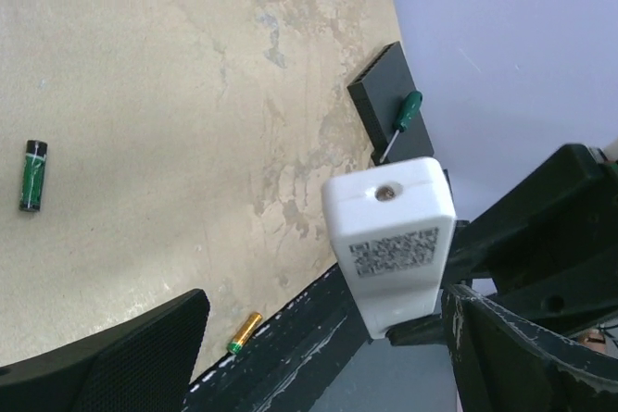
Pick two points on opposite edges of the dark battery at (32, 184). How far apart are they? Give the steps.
True span ≈ 4.3 cm
Edge pixels: (29, 211), (37, 141)
Span in pixels = √((37 − 29)² + (211 − 141)²) = 70 px
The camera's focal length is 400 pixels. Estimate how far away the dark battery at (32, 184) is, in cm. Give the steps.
Depth = focal length × true span ÷ span in pixels = 400 × 4.3 ÷ 70 = 24.6 cm
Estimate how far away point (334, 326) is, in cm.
47.4
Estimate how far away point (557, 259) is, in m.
0.19
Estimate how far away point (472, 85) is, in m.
0.72
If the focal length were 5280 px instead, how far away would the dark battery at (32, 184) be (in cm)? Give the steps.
Depth = focal length × true span ÷ span in pixels = 5280 × 4.3 ÷ 70 = 324.3 cm
